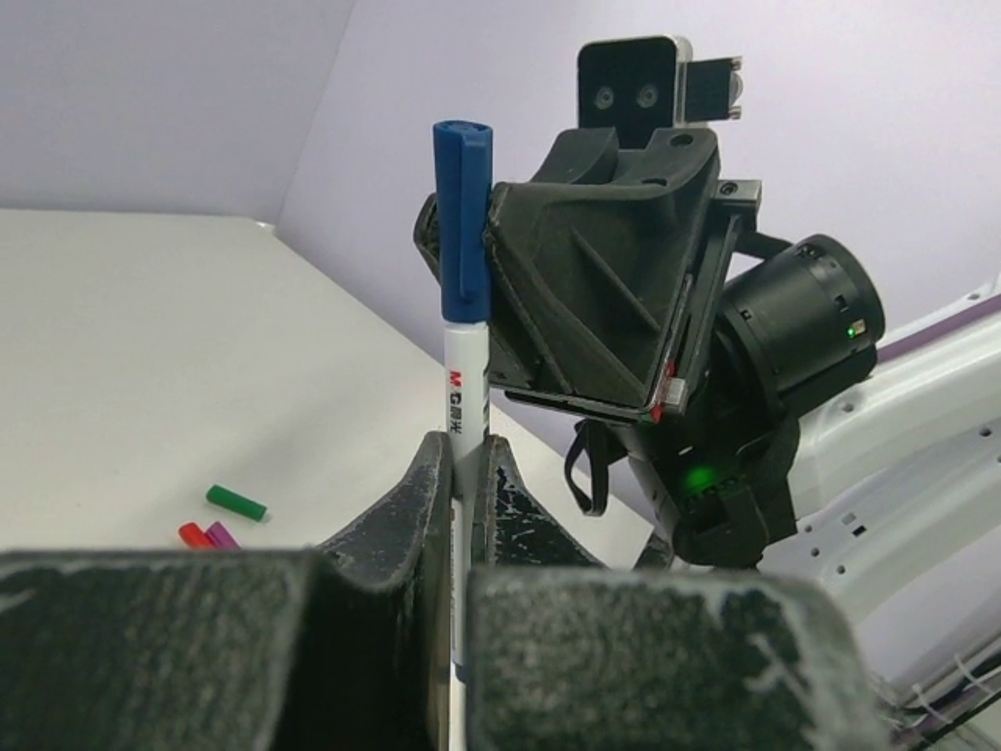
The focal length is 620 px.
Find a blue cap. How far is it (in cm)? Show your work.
Pixel: (463, 144)
Opposite edges: (462, 122), (462, 321)
Span in the image = 321 − 122 = 199 px
Physical span ≈ 4.1 cm
Depth = focal length × physical span ÷ span in the image = 620 × 4.1 ÷ 199 = 12.8 cm
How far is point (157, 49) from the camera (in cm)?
62.3
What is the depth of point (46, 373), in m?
0.46
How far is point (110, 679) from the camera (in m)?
0.03
